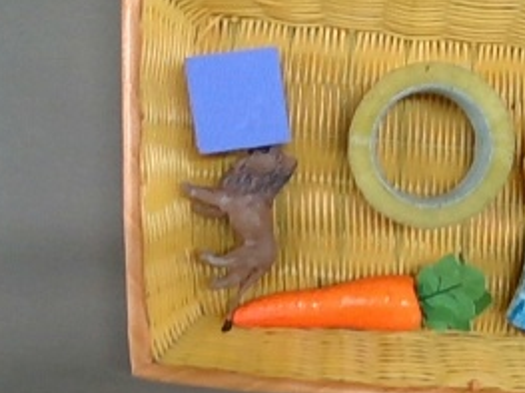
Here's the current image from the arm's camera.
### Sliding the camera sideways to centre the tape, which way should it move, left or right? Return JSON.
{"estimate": "right"}

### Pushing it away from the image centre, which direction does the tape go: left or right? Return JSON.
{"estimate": "right"}

